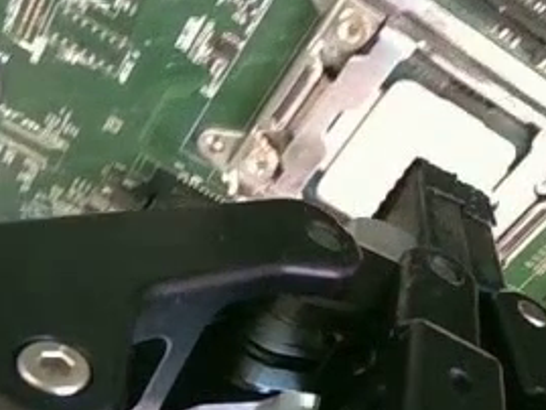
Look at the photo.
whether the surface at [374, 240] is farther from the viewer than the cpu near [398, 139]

no

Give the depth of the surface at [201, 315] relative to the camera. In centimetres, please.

9.9

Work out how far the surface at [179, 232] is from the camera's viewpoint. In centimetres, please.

10.3

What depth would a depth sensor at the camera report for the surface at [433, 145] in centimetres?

21.0

